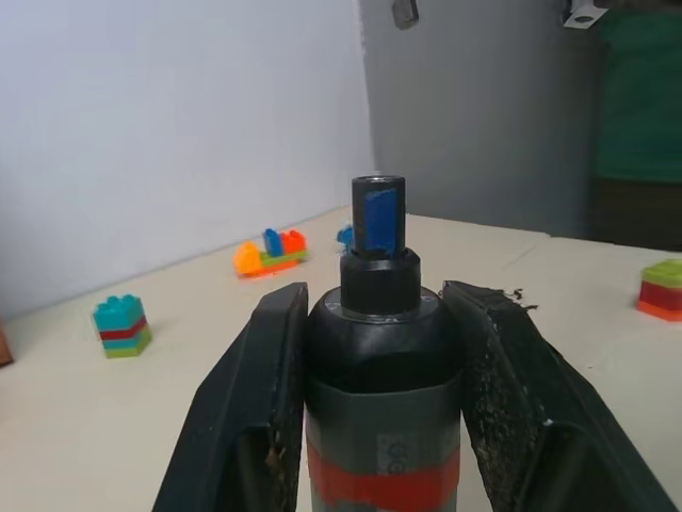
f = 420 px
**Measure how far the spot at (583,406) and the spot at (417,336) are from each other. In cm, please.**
About 2.8 cm.

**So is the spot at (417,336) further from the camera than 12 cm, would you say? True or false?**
False

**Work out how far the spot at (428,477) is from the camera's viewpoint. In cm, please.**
It's 8.2 cm away.

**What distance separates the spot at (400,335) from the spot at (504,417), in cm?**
Estimated: 2.1 cm.

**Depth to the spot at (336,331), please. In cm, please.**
Roughly 8.0 cm from the viewpoint.

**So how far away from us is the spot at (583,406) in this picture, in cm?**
Roughly 6.2 cm.

